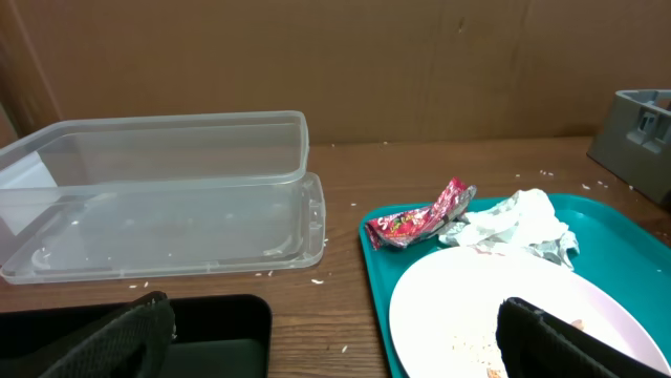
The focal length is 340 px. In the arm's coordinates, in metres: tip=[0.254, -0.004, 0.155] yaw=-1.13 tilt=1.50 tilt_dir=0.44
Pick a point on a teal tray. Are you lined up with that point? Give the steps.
Teal tray: at (623, 261)
Spot straight below the gripper: below the image
Gap right in the image ≈ 0.294 m
Gap up in the image ≈ 0.197 m
Image right, in the arm's axes = (cos(yaw), sin(yaw)) = (cos(-1.13), sin(-1.13)) = (0.427, -0.904)
Image up, in the arm's axes = (-sin(yaw), cos(yaw)) = (0.904, 0.427)
Move = gap right × image right + gap up × image up = 0.294 × (0.427, -0.904) + 0.197 × (0.904, 0.427) = (0.304, -0.182) m
Target = tip + move = (0.254, -0.004) + (0.304, -0.182) = (0.558, -0.186) m
Length of the move = √(0.304² + (-0.182)²) = 0.354 m
Lined up (within 0.02 m)? 0.354 ≥ 0.02, so no
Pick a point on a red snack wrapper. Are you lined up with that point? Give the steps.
Red snack wrapper: at (402, 229)
Spot straight below the gripper: below the image
Gap right in the image ≈ 0.070 m
Gap up in the image ≈ 0.228 m
Image right, in the arm's axes = (cos(yaw), sin(yaw)) = (cos(-1.13), sin(-1.13)) = (0.427, -0.904)
Image up, in the arm's axes = (-sin(yaw), cos(yaw)) = (0.904, 0.427)
Move = gap right × image right + gap up × image up = 0.070 × (0.427, -0.904) + 0.228 × (0.904, 0.427) = (0.236, 0.034) m
Target = tip + move = (0.254, -0.004) + (0.236, 0.034) = (0.490, 0.030) m
Length of the move = √(0.236² + 0.034²) = 0.238 m
Lined up (within 0.02 m)? 0.238 ≥ 0.02, so no
